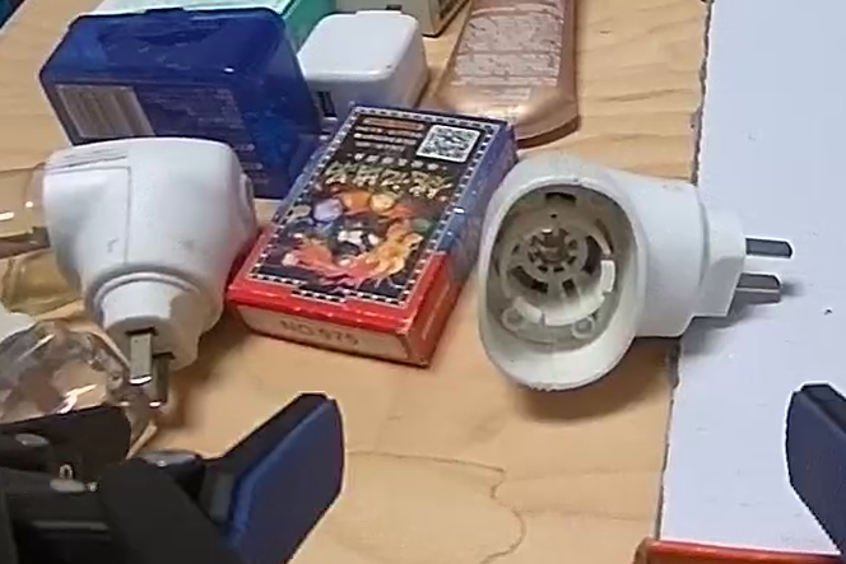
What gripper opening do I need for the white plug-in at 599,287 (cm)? 4.8 cm
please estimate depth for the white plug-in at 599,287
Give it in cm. 23.0 cm.
